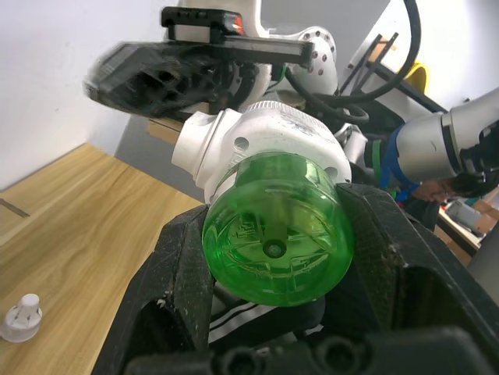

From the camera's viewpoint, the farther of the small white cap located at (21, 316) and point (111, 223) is point (111, 223).
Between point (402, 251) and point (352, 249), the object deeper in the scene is point (352, 249).
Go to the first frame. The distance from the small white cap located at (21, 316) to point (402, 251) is 286 mm.
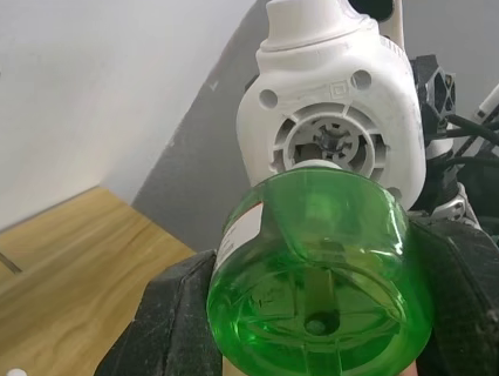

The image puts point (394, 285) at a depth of 79 mm.
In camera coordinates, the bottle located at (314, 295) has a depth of 84 mm.
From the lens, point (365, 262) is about 79 mm away.
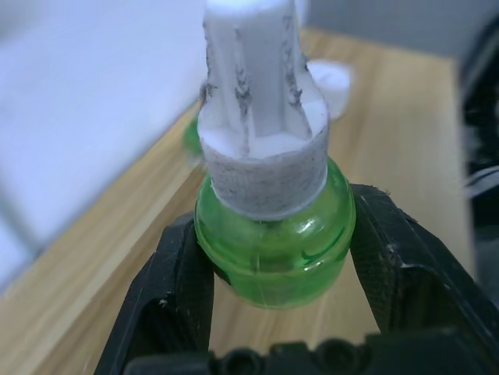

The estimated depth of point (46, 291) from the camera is 188 mm.
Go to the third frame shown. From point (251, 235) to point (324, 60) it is 368 mm.
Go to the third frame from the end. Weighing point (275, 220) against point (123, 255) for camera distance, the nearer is point (275, 220).
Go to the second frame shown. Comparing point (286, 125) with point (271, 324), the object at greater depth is point (286, 125).
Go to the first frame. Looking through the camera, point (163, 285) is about 63 mm away.
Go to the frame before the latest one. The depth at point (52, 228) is 466 mm.
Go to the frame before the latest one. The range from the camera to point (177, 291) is 82 mm.
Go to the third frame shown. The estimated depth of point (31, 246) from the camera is 224 mm.
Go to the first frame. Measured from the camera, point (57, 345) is 245 mm away.
